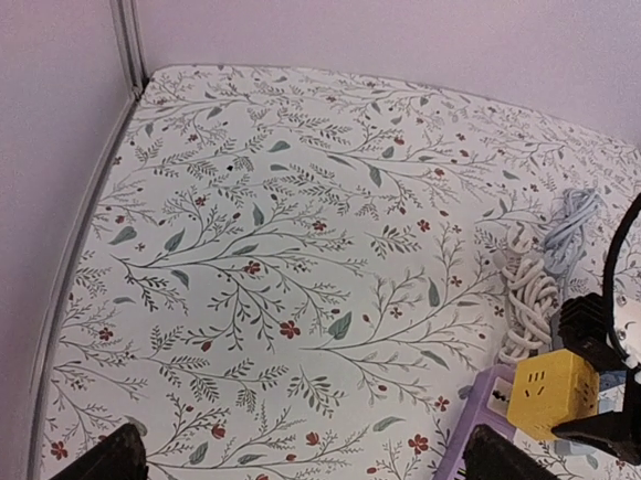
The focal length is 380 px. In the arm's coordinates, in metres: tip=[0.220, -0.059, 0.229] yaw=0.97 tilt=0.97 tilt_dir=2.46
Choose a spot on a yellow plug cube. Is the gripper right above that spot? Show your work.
Yellow plug cube: at (556, 385)
Where the gripper would land: (273, 457)
Error right in the image ≈ 0.210 m
Error up in the image ≈ 0.035 m
Image right, in the arm's axes = (cos(yaw), sin(yaw)) = (cos(0.97), sin(0.97)) = (0.565, 0.825)
Image up, in the arm's axes = (-sin(yaw), cos(yaw)) = (-0.825, 0.565)
Move = error right × image right + error up × image up = 0.210 × (0.565, 0.825) + 0.035 × (-0.825, 0.565) = (0.090, 0.193) m
Goal = tip + move = (0.220, -0.059) + (0.090, 0.193) = (0.310, 0.134) m
Distance to move = √(0.090² + 0.193²) = 0.213 m
Lined up (within 0.02 m)? 0.213 ≥ 0.02, so no
